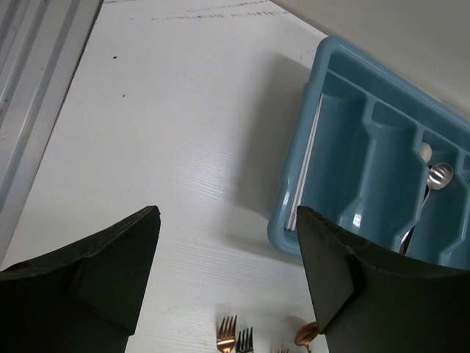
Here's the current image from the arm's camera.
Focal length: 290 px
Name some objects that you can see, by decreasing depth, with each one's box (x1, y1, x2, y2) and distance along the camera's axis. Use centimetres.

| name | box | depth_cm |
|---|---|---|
| metal spoon | [400, 163, 454, 254] | 52.5 |
| blue plastic cutlery tray | [267, 37, 470, 270] | 43.3 |
| metal fork | [217, 315, 237, 353] | 40.5 |

